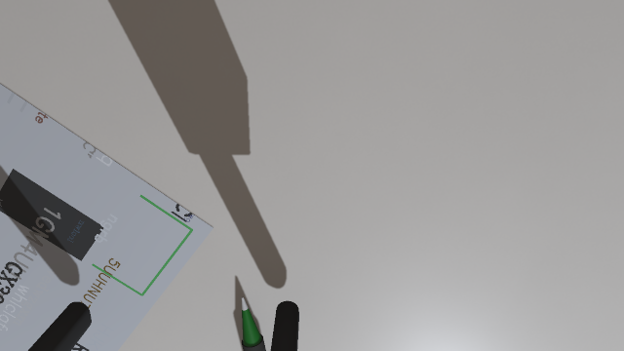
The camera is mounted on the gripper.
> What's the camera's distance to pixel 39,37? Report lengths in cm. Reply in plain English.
It's roughly 13.3 centimetres from the lens.
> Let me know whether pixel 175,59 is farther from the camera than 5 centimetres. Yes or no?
Yes
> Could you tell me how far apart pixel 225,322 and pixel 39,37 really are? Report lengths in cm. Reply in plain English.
Somewhere around 11.2 centimetres.
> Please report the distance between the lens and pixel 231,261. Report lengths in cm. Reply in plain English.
Somewhere near 15.7 centimetres.
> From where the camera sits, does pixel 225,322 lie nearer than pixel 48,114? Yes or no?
No
